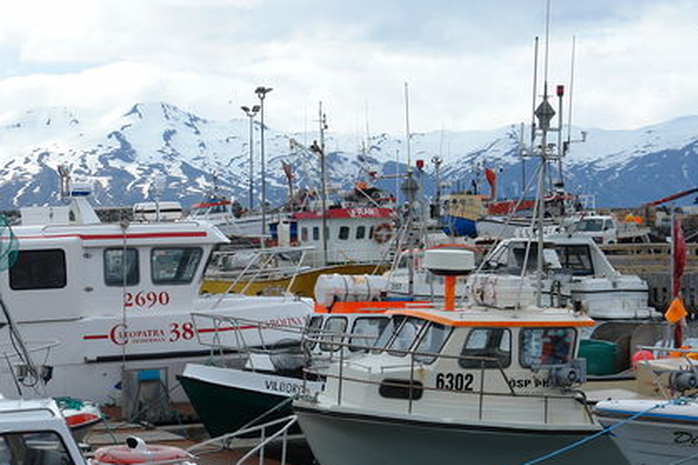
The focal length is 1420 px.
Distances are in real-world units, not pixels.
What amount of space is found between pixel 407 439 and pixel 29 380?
5129 millimetres

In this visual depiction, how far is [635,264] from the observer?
202ft

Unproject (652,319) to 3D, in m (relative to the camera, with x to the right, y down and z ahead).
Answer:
(5.54, 1.60, 26.50)

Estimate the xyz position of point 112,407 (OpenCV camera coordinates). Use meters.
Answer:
(-3.72, 2.75, 22.01)

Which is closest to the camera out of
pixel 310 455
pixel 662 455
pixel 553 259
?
pixel 662 455

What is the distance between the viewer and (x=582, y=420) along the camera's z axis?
1797cm

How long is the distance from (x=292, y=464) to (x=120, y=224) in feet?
17.3

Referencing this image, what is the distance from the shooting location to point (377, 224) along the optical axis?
45866 mm

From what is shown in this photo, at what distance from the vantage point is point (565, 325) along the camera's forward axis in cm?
1829

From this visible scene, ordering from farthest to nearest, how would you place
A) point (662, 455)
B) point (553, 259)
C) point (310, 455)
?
point (553, 259) > point (310, 455) > point (662, 455)

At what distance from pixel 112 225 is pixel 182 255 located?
122 cm

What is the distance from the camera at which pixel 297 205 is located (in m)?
58.5

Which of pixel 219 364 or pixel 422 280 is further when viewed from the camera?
pixel 422 280

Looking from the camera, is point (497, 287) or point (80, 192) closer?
point (497, 287)

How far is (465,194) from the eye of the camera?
79.7 m

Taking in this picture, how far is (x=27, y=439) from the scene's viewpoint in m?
11.4

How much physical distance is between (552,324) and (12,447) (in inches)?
343

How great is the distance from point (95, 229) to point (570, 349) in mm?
8039

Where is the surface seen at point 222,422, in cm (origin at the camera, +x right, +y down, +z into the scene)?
(-182, 273, 2024)

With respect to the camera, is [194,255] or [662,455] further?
[194,255]

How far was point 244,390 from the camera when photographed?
1976 cm

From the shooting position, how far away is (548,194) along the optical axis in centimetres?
3464

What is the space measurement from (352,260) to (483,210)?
113ft
